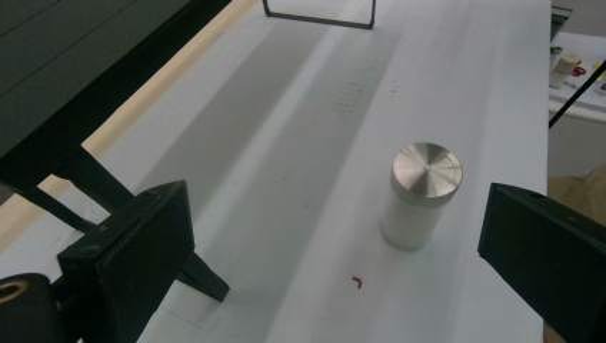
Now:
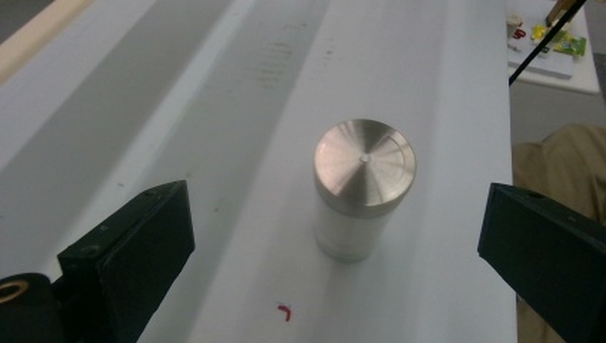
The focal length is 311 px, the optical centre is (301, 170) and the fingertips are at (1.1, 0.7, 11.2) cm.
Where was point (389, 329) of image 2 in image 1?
[436, 302]
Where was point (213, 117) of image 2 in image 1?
[301, 138]
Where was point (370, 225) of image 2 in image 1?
[428, 214]
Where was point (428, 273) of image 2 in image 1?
[469, 264]
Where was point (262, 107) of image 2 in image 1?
[339, 132]
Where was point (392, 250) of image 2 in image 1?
[442, 245]
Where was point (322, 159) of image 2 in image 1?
[399, 163]
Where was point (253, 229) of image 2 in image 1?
[334, 221]
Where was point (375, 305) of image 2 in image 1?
[427, 283]
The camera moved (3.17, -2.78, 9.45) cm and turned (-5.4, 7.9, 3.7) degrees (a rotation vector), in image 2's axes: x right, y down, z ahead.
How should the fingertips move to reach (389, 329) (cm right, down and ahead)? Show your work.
Same point in image 1: (436, 302)
Lens distortion: small
Without the rotation = (436, 302) rotated by (5.4, -7.9, -3.7) degrees = (391, 256)
Shift in y = 256 − 329 = -73 px
Pixels from centre = 256 − 170 = 86 px
Depth = (focal length × move down − pixels from centre × move ahead) ÷ shift = (311 × (-2.78) − 86 × 9.45) ÷ (-73) = (-864.58 − 812.7) ÷ (-73) = -1677.28 ÷ (-73) = 23.0 cm
Right of the camera ≈ 6.6 cm
Down from the camera ≈ 11.9 cm
From the fingertips = (right, down, depth) − fingertips = (6.6, 11.9, 23.0) − (1.1, 0.7, 11.2) = (5.5, 11.2, 11.8) cm
Would the fingertips close on that exact spot? no
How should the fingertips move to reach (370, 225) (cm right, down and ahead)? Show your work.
Same point in image 1: (428, 214)
Lens distortion: small
Without the rotation = (428, 214) rotated by (5.4, -7.9, -3.7) degrees = (381, 177)
Shift in y = 177 − 225 = -48 px
Pixels from centre = 177 − 170 = 7 px
Depth = (focal length × move down − pixels from centre × move ahead) ÷ shift = (311 × (-2.78) − 7 × 9.45) ÷ (-48) = (-864.58 − 66.15) ÷ (-48) = -930.73 ÷ (-48) = 19.4 cm
Right of the camera = (x − centre x) × depth ÷ focal length = (370 − 301) × 19.4 ÷ 311 = 4.3 cm
Down from the camera = (y − centre y) × depth ÷ focal length = (225 − 170) × 19.4 ÷ 311 = 3.4 cm
From the fingertips = (right, down, depth) − fingertips = (4.3, 3.4, 19.4) − (1.1, 0.7, 11.2) = (3.2, 2.7, 8.2) cm
Would the fingertips close on that exact spot? no
